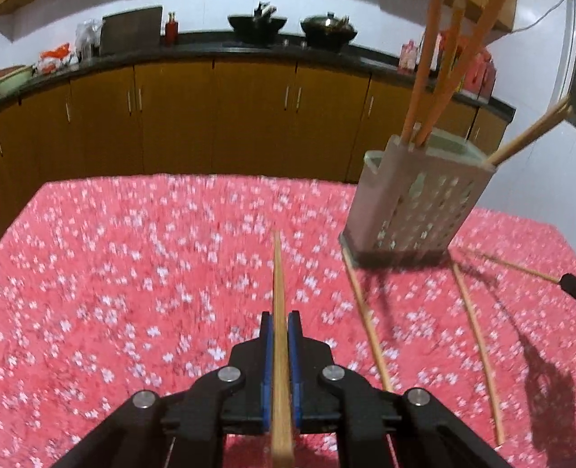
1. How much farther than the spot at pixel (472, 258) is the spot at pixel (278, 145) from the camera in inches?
41.6 inches
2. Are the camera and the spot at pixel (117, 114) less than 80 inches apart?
yes
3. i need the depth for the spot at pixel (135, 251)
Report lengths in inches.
10.2 inches
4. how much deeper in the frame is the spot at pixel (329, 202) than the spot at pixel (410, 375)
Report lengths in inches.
6.9 inches
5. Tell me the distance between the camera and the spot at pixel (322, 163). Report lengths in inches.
59.1 inches
